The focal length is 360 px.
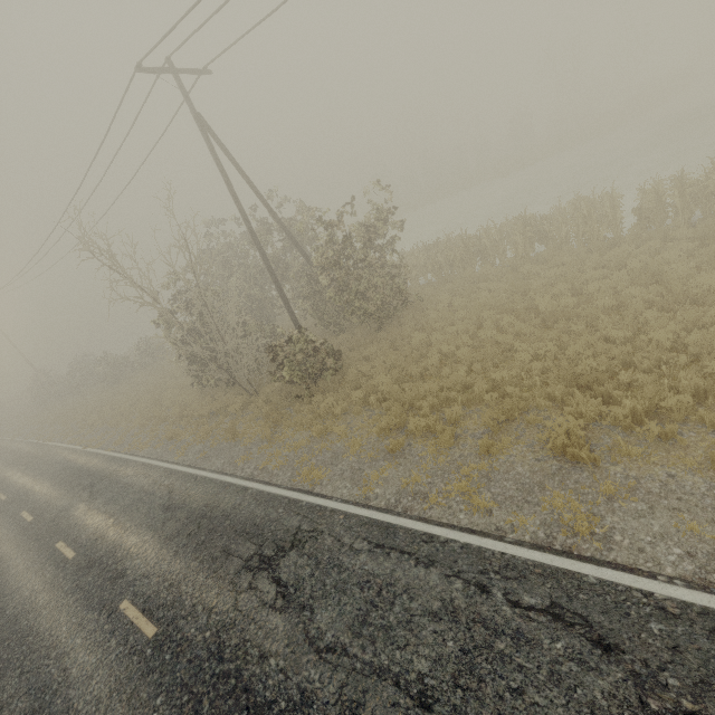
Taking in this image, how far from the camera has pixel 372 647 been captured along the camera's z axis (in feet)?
17.3

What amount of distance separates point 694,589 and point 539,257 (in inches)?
557

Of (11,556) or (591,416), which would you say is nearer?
(591,416)

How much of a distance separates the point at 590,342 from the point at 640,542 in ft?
17.0

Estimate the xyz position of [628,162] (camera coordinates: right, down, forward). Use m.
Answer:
(17.96, -12.93, 23.70)

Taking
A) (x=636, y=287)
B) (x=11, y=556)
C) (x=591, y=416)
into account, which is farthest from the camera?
(x=11, y=556)

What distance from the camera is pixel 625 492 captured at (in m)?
5.89

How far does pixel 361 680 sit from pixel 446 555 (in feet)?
7.02

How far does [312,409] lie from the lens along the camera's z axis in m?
12.7

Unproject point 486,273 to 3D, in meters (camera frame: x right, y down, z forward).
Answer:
(5.80, -3.79, 16.08)

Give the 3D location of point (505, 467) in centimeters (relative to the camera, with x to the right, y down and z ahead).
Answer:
(301, 224, 728)

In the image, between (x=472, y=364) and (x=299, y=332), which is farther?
(x=299, y=332)

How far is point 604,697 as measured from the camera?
3918 mm

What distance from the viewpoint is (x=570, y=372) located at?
8.41 metres

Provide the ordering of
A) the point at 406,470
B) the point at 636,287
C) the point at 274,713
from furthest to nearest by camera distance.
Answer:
the point at 636,287 → the point at 406,470 → the point at 274,713

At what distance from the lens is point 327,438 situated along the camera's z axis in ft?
35.1

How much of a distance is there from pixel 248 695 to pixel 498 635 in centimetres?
387

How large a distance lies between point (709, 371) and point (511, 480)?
4.44 meters

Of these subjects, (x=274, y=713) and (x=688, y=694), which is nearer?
(x=688, y=694)

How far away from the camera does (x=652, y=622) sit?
429 cm

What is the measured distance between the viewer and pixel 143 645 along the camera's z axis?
23.0 ft

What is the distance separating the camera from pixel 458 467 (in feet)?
25.6
